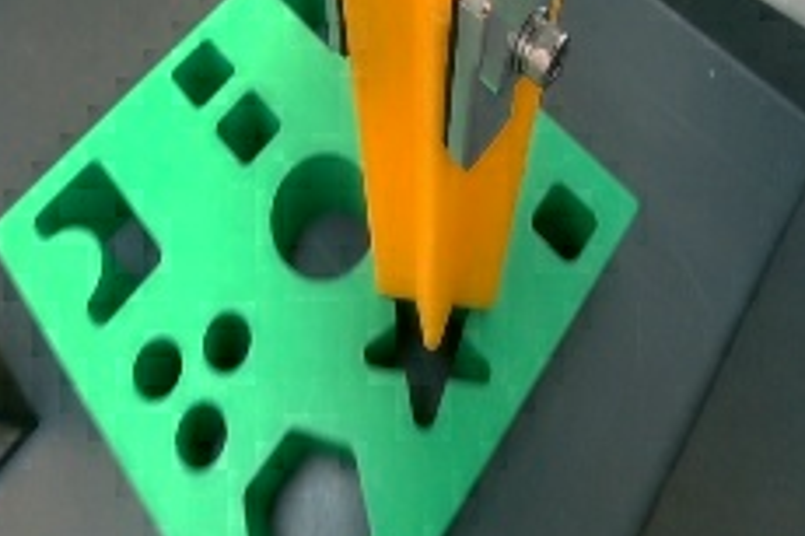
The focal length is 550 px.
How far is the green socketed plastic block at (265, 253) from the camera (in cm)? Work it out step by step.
Actual span ≈ 22.4 cm
Edges: (118, 106), (482, 470)
Span in pixels = √((482 − 118)² + (470 − 106)²) = 515 px
Depth = focal length × actual span ÷ span in pixels = 550 × 22.4 ÷ 515 = 23.9 cm
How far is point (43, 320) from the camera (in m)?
0.245
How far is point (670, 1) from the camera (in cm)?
36.8
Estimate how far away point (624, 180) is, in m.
0.325
